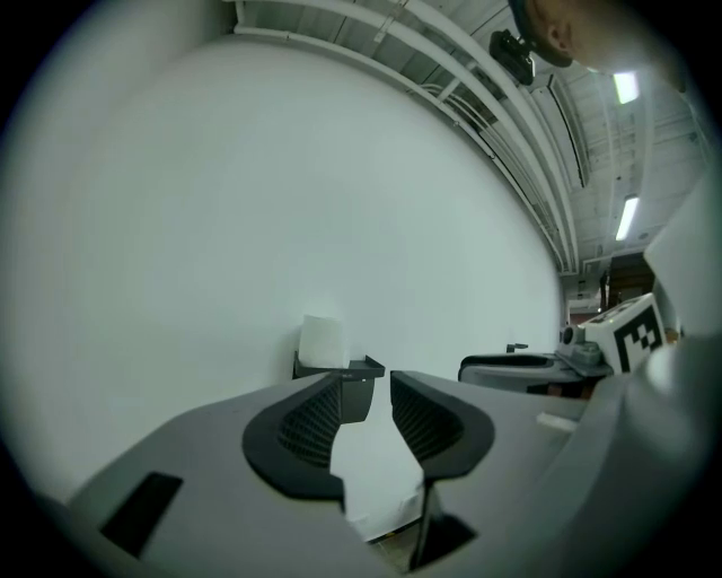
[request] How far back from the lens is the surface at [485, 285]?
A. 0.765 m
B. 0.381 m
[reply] A. 0.765 m
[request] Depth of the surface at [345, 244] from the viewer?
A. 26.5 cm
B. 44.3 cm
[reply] B. 44.3 cm
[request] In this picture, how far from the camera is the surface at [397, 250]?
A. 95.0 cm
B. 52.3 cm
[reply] B. 52.3 cm
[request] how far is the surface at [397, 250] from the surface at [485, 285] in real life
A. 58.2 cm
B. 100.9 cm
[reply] A. 58.2 cm
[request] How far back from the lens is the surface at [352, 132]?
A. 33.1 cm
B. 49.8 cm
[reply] B. 49.8 cm
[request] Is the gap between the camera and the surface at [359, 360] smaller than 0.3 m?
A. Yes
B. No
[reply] B. No
